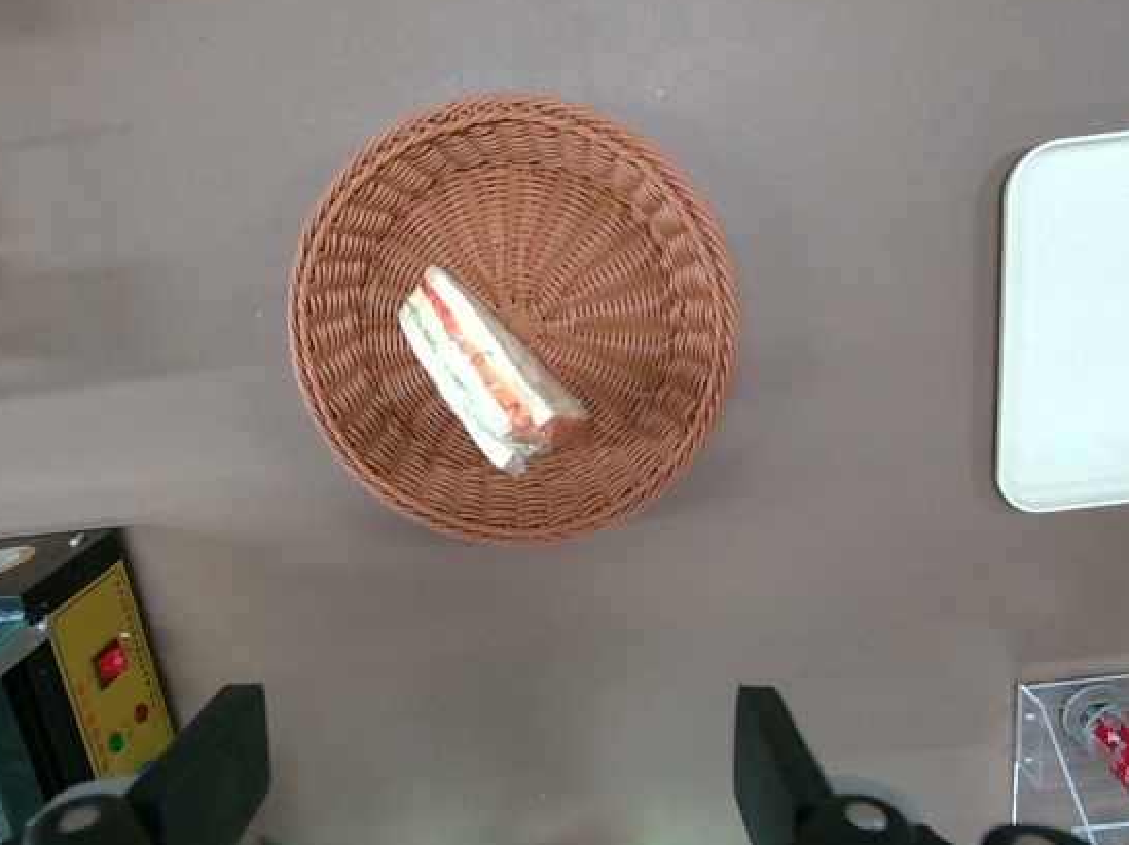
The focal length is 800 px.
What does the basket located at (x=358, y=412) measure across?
About 28.9 cm across.
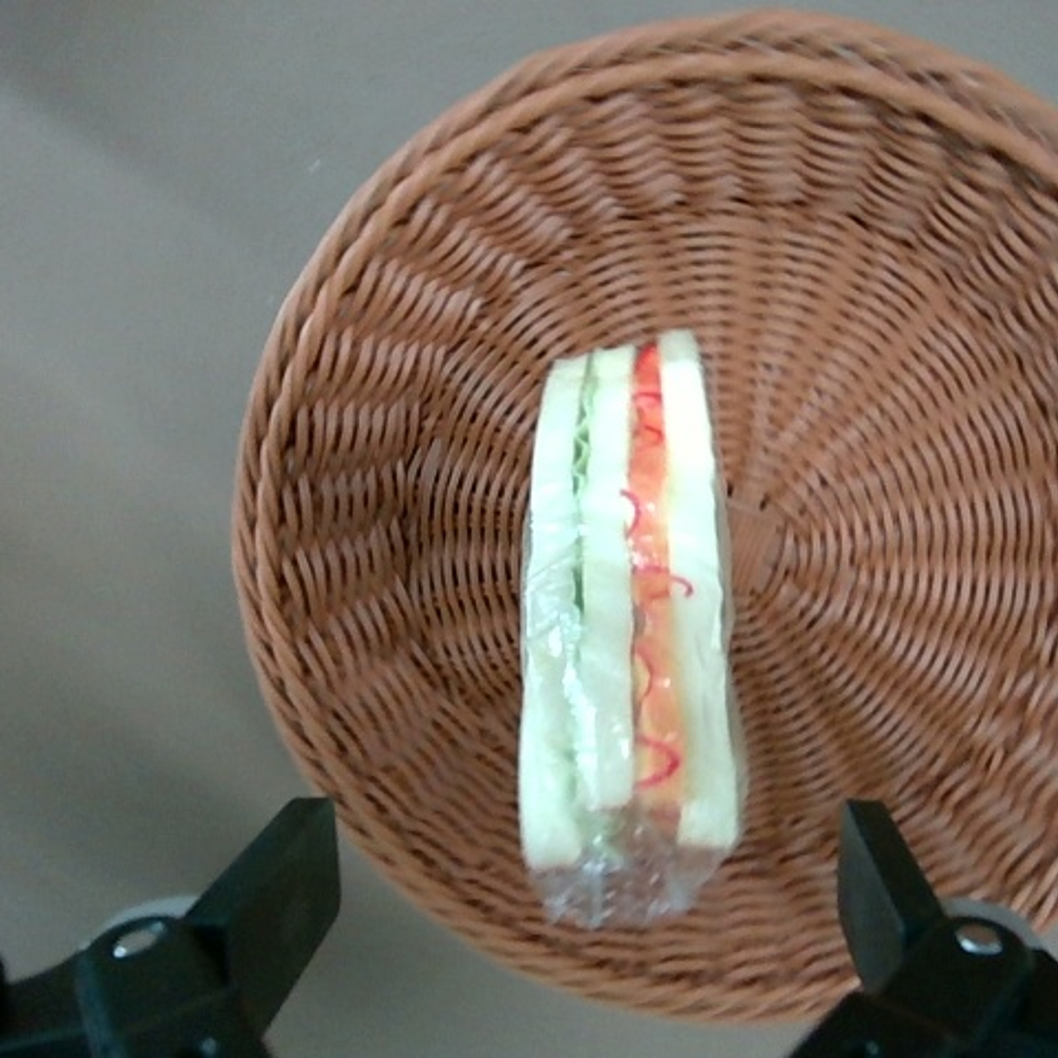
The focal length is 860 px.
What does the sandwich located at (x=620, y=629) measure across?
About 5.1 cm across.
